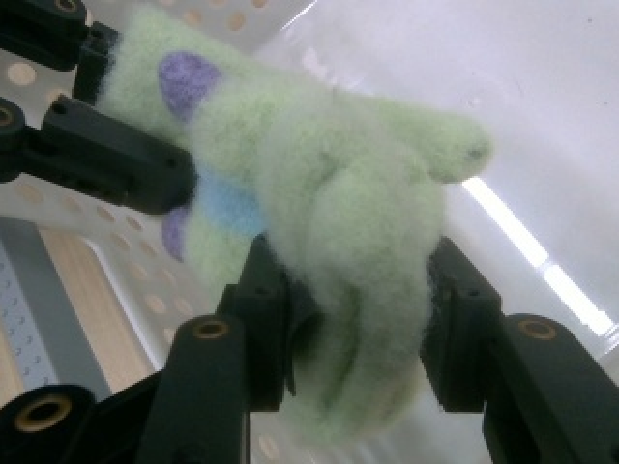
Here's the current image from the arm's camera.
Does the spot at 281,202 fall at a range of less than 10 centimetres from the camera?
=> yep
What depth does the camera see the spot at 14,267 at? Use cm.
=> 11.2 centimetres
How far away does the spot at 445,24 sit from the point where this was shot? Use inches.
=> 7.0 inches
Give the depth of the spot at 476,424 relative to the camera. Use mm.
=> 141 millimetres
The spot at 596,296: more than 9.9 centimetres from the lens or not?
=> yep
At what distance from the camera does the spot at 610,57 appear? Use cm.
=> 15.5 centimetres
